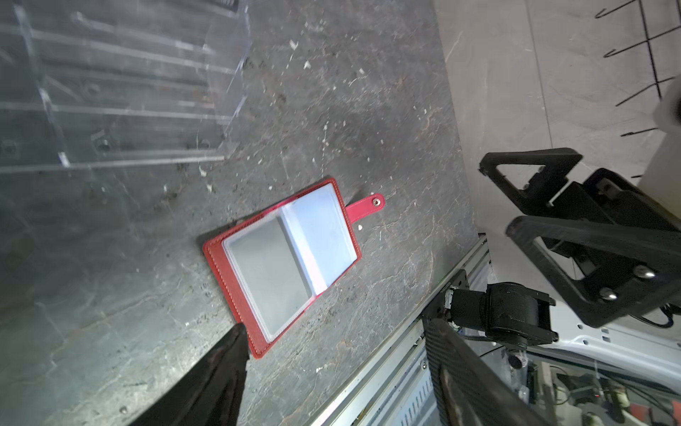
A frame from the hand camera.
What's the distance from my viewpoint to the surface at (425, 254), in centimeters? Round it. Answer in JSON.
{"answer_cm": 44}

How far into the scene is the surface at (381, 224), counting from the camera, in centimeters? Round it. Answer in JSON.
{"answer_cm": 36}

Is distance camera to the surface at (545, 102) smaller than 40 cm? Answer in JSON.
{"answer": false}

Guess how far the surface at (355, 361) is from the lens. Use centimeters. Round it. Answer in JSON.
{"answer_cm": 29}

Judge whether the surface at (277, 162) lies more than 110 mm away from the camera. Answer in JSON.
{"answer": true}

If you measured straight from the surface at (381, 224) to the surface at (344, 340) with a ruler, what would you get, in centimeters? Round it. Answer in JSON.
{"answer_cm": 15}

